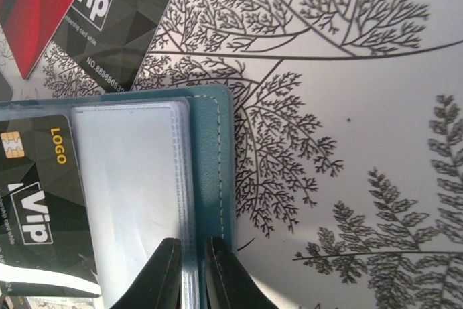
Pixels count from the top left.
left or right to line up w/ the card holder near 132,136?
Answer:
left
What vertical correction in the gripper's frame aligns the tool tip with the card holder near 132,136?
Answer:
3.3 centimeters up
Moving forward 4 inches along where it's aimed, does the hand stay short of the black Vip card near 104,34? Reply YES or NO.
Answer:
NO
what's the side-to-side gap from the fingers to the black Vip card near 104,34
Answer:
4.0 centimeters left
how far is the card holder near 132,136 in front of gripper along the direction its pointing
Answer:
2.0 centimeters
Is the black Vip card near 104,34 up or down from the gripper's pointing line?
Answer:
up
